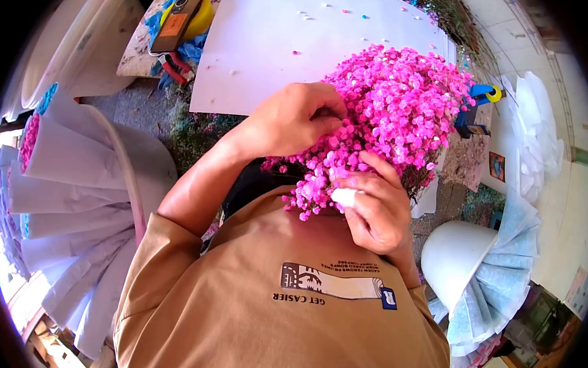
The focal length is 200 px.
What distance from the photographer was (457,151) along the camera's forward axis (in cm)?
47.7

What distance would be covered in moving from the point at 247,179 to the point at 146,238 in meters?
0.211

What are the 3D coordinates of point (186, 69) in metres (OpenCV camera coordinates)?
(-0.235, -0.255, 0.345)

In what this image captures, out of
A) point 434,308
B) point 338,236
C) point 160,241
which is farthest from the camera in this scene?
point 434,308

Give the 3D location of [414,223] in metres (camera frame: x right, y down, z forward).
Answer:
(0.865, 0.269, 1.252)

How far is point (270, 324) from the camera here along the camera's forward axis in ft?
0.458

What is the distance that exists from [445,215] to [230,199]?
5.487ft

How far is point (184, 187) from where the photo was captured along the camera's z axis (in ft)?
0.771

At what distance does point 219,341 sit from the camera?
0.390 ft

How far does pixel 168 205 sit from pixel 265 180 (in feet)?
0.615

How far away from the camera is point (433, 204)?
4.037ft

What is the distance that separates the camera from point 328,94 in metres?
0.207

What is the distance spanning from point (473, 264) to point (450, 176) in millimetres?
696

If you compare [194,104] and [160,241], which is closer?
[160,241]

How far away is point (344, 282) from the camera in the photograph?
191mm

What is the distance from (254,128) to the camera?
0.649ft

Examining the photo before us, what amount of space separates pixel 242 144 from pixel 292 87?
0.078m

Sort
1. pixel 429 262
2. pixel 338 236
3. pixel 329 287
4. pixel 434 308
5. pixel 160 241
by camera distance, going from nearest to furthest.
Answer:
pixel 329 287 < pixel 160 241 < pixel 338 236 < pixel 429 262 < pixel 434 308

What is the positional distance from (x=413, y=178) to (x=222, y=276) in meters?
0.371

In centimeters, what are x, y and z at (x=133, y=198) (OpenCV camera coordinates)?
(-44.1, 3.1, 42.8)

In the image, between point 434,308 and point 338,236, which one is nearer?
point 338,236

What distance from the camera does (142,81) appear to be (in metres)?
0.865
